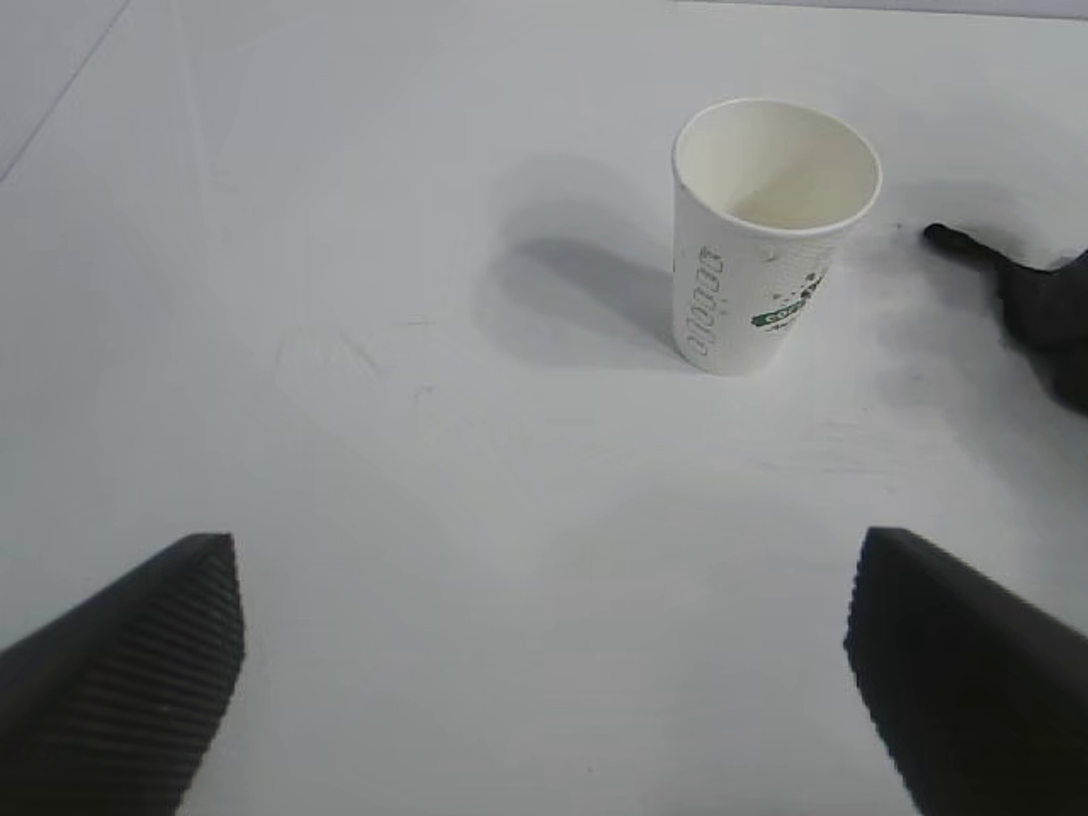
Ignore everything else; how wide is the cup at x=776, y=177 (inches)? The cup at x=776, y=177: about 2.7 inches.
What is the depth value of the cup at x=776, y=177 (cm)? It's 41.4 centimetres away.
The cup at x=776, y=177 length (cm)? About 11.2 centimetres, I think.
